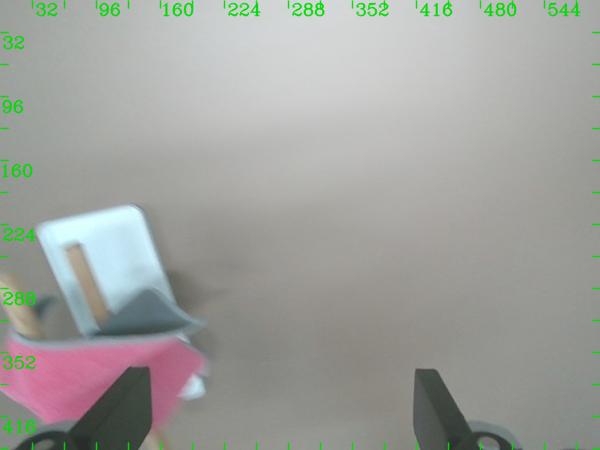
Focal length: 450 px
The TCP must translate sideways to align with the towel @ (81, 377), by 17.7 cm to the left.
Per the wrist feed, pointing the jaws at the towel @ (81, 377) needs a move down.
